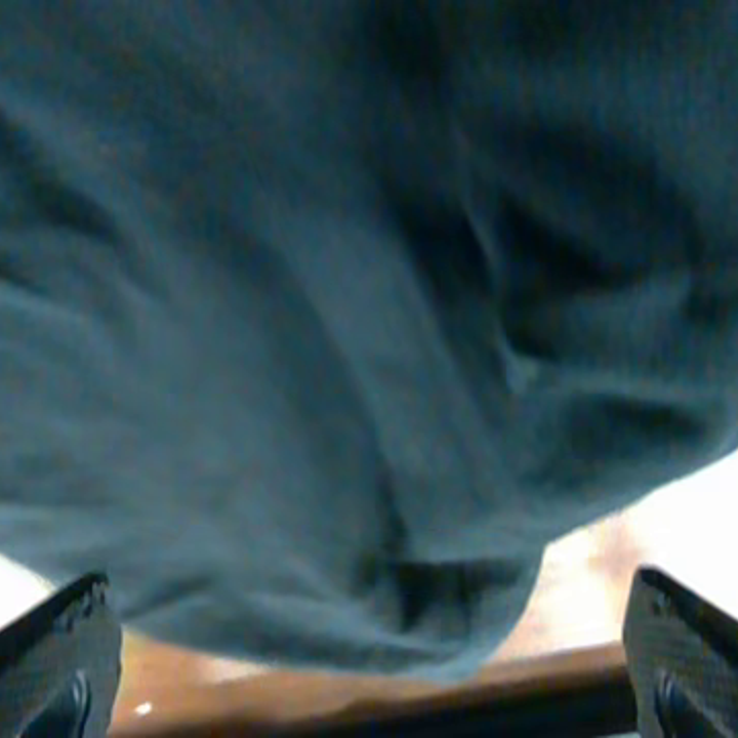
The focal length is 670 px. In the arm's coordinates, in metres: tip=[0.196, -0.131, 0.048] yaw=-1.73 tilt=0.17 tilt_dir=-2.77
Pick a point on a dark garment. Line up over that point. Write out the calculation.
Dark garment: at (263, 296)
Where the gripper would land: (351, 380)
Offset right in the image ≈ -0.016 m
Offset up in the image ≈ 0.021 m
Image right, in the arm's axes = (cos(yaw), sin(yaw)) = (cos(-1.73), sin(-1.73)) = (-0.159, -0.987)
Image up, in the arm's axes = (-sin(yaw), cos(yaw)) = (0.987, -0.159)
Move = offset right · image right + offset up · image up = -0.016 · (-0.159, -0.987) + 0.021 · (0.987, -0.159) = (0.023, 0.012) m
Target = tip + move = (0.196, -0.131) + (0.023, 0.012) = (0.219, -0.119) m
Distance to move = √(0.023² + 0.012²) = 0.026 m
Already lined up (within 0.02 m)? 0.026 ≥ 0.02, so no
